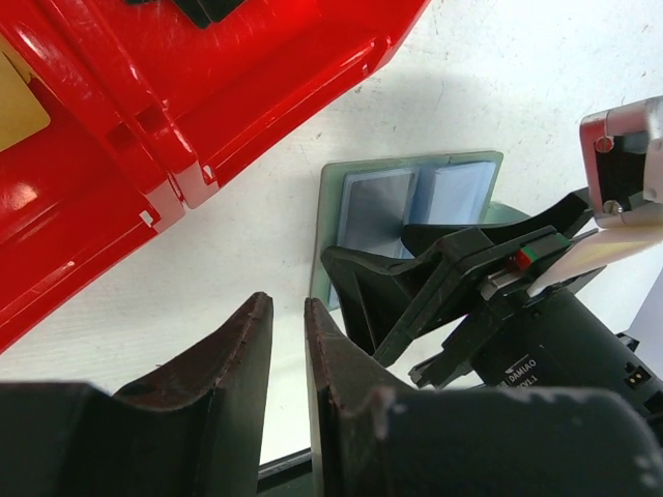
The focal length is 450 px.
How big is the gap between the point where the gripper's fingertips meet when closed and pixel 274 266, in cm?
12.6

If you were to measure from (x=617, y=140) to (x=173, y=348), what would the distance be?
233 mm

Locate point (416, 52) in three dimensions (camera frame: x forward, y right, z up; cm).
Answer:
(26.4, 4.9, 11.4)

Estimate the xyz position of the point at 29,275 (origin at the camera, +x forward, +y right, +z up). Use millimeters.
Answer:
(161, -114, -10)

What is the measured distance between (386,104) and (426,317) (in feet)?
0.455

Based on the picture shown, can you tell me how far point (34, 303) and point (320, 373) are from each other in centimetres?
13.3

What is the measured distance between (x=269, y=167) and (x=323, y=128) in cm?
3.8

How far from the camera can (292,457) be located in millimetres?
373

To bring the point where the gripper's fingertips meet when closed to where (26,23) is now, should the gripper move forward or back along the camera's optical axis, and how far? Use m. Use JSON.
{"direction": "back", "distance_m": 0.051}

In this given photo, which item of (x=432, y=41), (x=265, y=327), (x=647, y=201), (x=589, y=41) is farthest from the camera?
(x=589, y=41)

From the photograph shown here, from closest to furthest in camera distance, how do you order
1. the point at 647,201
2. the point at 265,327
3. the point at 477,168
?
the point at 265,327 → the point at 647,201 → the point at 477,168

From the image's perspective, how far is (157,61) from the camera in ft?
0.604

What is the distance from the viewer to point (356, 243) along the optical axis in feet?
0.988

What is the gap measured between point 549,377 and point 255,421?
131 mm

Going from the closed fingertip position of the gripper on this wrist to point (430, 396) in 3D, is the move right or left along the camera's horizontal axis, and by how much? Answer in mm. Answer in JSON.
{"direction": "right", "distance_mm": 22}

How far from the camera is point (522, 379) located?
0.191 meters

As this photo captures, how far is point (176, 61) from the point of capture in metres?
0.188

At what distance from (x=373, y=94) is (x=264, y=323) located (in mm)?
178

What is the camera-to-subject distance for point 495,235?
0.821 feet

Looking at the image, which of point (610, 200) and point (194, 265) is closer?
point (610, 200)

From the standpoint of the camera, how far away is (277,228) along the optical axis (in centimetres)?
26.2

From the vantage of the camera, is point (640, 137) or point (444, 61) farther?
point (444, 61)

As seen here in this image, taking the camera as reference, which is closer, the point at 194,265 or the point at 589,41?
the point at 194,265

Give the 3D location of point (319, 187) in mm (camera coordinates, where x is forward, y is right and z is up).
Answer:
(266, -7, 36)

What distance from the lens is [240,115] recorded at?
184 mm

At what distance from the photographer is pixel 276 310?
28.9 cm

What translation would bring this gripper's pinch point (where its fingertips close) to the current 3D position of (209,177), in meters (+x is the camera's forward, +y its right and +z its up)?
(0.022, -0.032, 0.046)
